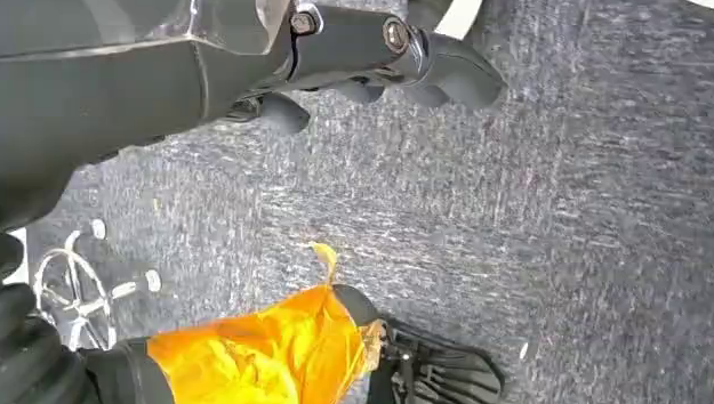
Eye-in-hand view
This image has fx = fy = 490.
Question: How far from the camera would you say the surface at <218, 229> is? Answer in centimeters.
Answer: I'd estimate 95 centimeters.

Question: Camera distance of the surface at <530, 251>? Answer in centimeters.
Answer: About 64 centimeters.

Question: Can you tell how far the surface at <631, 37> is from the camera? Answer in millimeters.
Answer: Approximately 553 millimeters.

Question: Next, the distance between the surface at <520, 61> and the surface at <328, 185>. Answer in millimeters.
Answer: It's about 345 millimeters.

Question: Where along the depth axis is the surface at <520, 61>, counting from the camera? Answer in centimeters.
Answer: 62 centimeters, roughly.

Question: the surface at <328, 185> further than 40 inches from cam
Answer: no

